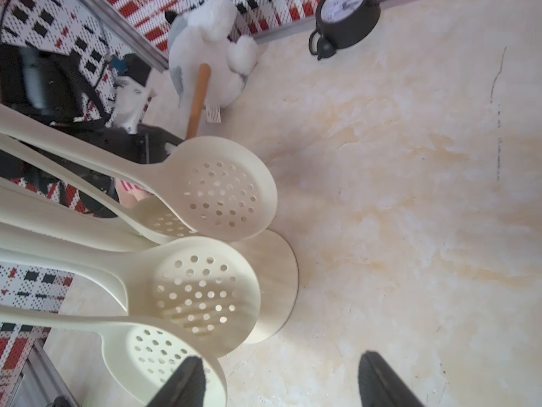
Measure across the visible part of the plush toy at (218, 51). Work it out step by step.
True size ≈ 15.7 cm
Opposite edges: (169, 67), (254, 41)
Size in the image = √((254 − 169)² + (67 − 41)²) = 89 px
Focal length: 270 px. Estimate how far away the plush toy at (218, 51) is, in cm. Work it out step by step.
Distance from the camera = focal length × true size / size in the image = 270 × 15.7 / 89 = 47.6 cm
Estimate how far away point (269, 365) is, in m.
0.33
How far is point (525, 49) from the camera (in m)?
0.29
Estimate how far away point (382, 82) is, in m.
0.37
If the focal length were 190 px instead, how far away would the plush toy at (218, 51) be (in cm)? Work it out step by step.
Distance from the camera = focal length × true size / size in the image = 190 × 15.7 / 89 = 33.5 cm
